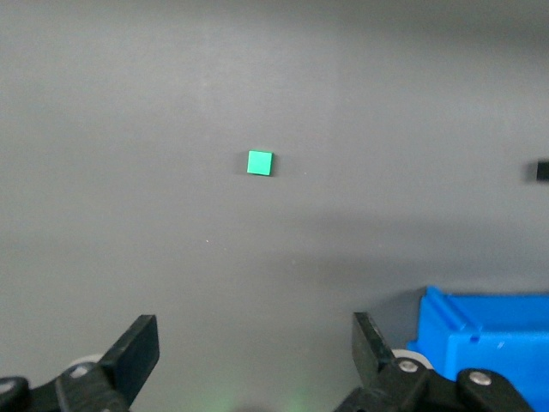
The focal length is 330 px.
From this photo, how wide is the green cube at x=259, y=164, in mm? Around 40 mm
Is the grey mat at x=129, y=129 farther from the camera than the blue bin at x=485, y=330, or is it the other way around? The grey mat
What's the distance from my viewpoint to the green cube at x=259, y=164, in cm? Around 53.0 cm
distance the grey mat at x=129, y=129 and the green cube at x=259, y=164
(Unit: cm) Around 22.9 cm
